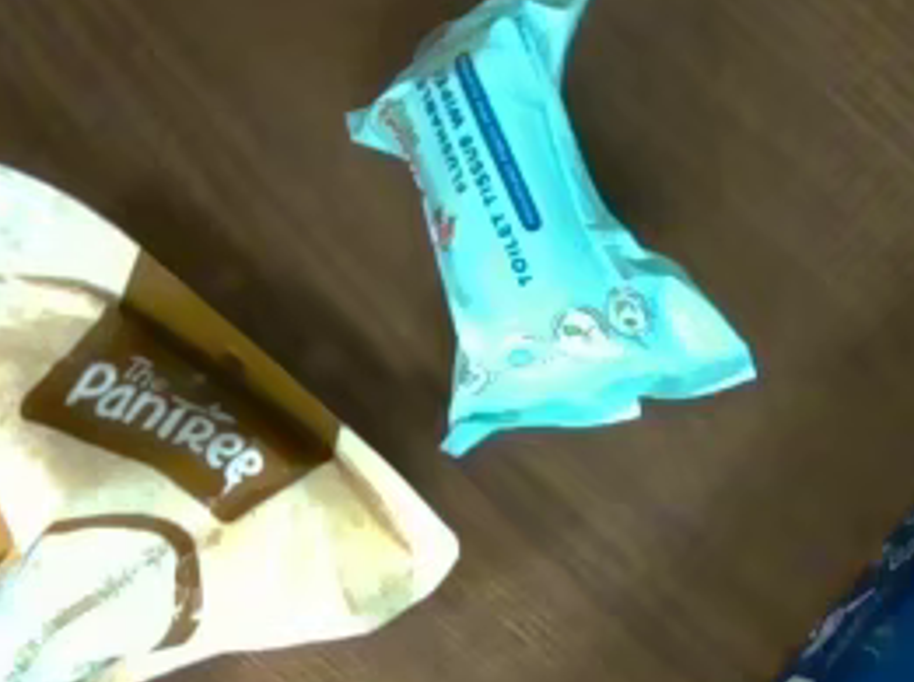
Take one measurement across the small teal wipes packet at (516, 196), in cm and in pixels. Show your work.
Real size ≈ 11.0 cm
Opposite edges: (449, 25), (605, 422)
Apparent size = √((605 - 449)² + (422 - 25)²) = 427 px
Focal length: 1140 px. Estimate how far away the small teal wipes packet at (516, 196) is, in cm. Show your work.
Distance = focal length × real size / apparent size = 1140 × 11.0 / 427 = 29.4 cm
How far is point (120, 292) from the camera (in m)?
0.295
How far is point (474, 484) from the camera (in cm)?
32.2
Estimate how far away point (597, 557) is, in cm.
32.5
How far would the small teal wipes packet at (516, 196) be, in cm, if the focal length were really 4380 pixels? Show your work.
Distance = focal length × real size / apparent size = 4380 × 11.0 / 427 = 112.8 cm
